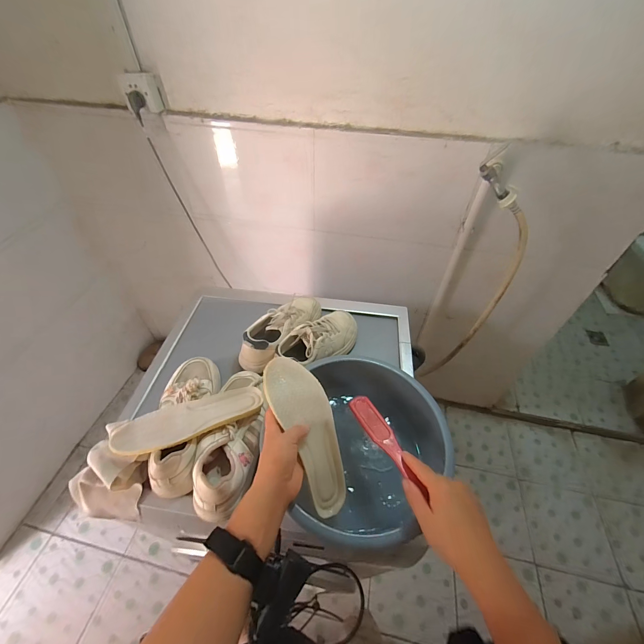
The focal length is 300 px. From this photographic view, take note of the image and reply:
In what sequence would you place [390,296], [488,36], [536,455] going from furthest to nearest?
[536,455] → [390,296] → [488,36]

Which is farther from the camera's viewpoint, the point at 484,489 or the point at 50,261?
the point at 484,489

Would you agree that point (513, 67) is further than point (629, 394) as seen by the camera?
No

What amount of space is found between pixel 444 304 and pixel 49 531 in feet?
5.594

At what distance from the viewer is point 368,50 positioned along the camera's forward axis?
67.5 cm

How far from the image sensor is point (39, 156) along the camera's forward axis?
103.1cm

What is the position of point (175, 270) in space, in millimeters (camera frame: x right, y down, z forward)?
(-727, -255, 1497)

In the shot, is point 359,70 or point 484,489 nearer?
point 359,70

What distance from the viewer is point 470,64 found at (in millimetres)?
652

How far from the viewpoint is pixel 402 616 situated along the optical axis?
1007 mm

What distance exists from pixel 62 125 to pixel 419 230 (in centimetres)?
126.3

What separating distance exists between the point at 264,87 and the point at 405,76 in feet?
1.205

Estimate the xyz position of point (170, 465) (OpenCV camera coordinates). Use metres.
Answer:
(-0.229, 0.217, 0.456)

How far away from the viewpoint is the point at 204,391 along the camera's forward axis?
578mm

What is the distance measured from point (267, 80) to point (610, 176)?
35.64 inches

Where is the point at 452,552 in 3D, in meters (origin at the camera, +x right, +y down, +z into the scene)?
(0.138, 0.245, 0.319)

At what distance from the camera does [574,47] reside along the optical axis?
646mm

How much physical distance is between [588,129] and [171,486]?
116.7 centimetres

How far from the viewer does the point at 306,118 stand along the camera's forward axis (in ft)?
2.626

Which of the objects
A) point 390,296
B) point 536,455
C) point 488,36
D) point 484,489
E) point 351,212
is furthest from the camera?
point 536,455

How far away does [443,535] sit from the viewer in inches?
12.97

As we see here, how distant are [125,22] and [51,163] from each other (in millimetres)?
585

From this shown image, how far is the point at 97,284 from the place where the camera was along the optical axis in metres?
1.316
